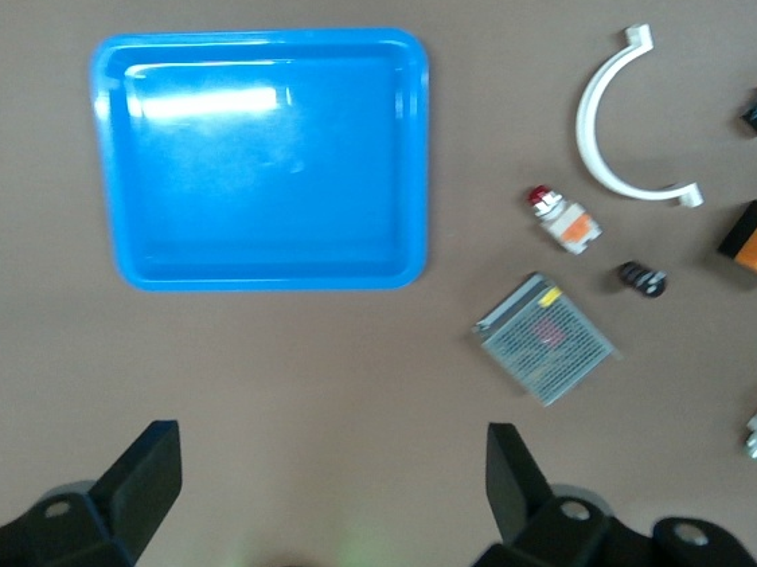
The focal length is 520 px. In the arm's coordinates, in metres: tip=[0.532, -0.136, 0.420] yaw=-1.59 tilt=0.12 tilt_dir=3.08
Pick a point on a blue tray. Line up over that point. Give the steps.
Blue tray: pixel (264, 153)
Spot straight below the gripper: (358, 232)
Error right in the picture ~ -0.099 m
Error up in the picture ~ 0.089 m
Picture right, in the arm's axes = (cos(yaw), sin(yaw)) = (cos(-1.59), sin(-1.59)) = (-0.019, -1.000)
Picture up, in the arm's axes = (-sin(yaw), cos(yaw)) = (1.000, -0.019)
Move = error right * picture right + error up * picture up = -0.099 * (-0.019, -1.000) + 0.089 * (1.000, -0.019) = (0.091, 0.097) m
Goal = tip + move = (0.532, -0.136) + (0.091, 0.097) = (0.623, -0.039) m
Distance to move = sqrt(0.091**2 + 0.097**2) = 0.133 m
Lined up before the move (within 0.02 m)? 0.133 >= 0.02, so no
